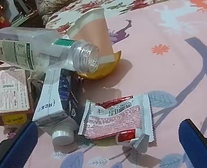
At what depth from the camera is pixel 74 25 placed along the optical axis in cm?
26.9

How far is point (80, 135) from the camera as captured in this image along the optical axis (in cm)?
19.7

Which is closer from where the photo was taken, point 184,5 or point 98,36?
point 98,36

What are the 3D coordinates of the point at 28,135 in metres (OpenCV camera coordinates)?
(-0.045, 0.032, 0.094)

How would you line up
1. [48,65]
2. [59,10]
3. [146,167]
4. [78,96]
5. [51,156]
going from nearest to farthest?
[146,167] → [51,156] → [48,65] → [78,96] → [59,10]

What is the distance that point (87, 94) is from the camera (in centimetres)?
26.8

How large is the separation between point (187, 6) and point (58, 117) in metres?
0.416

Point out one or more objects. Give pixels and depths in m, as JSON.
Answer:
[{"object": "bottle", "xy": [44, 51], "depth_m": 0.220}, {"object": "pink paper cup", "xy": [94, 36], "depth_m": 0.243}, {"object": "wrapper", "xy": [118, 118], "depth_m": 0.203}, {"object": "carton", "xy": [58, 103], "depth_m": 0.197}]

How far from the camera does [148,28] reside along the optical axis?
0.358 metres

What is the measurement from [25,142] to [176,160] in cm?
13.7

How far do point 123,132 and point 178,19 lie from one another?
301 millimetres

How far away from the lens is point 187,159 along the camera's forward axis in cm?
14.3

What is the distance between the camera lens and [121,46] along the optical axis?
0.337m

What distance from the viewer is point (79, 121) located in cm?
21.0

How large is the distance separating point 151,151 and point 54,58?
0.550ft

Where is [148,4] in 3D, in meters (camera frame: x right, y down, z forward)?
(0.188, -0.333, 0.646)

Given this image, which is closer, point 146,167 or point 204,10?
point 146,167

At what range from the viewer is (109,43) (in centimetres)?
25.5
